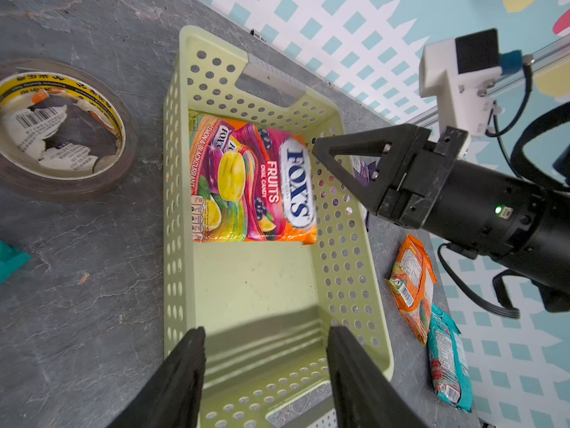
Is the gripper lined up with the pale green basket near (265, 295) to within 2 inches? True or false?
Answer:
False
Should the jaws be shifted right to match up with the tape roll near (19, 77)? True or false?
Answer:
False
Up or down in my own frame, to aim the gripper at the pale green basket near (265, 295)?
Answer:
It's down.
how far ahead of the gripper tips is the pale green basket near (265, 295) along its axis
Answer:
13.5 centimetres more.
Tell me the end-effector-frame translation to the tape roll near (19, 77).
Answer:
Go 17.4 centimetres to the left, 8.8 centimetres up and 12.8 centimetres forward.
